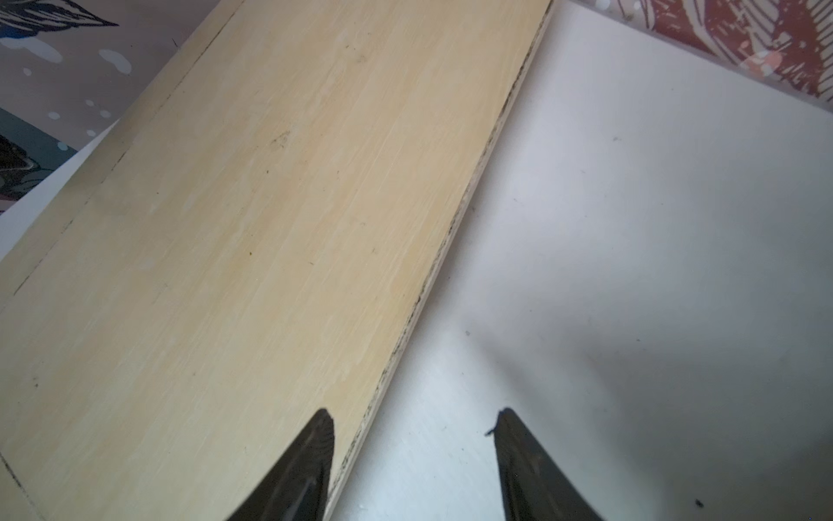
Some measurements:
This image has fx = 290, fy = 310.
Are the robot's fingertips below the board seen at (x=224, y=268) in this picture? Yes.
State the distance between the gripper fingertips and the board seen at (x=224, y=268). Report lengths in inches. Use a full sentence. The gap from the gripper tips to the board seen at (x=224, y=268) is around 6.6 inches.
